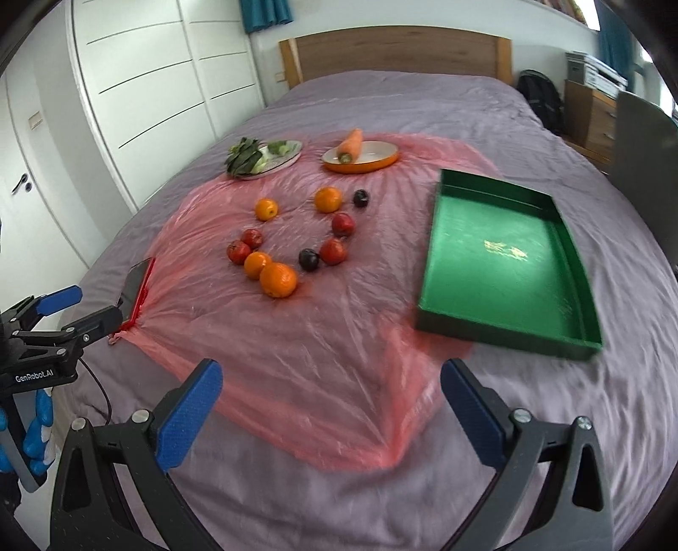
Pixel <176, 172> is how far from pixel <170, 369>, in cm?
123.1 centimeters.

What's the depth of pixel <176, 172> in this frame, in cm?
108.2 centimeters.

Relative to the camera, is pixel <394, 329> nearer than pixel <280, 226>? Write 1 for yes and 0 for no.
1

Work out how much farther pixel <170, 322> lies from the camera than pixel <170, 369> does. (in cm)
4.9 centimeters.

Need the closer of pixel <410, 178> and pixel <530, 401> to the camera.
Pixel <530, 401>.

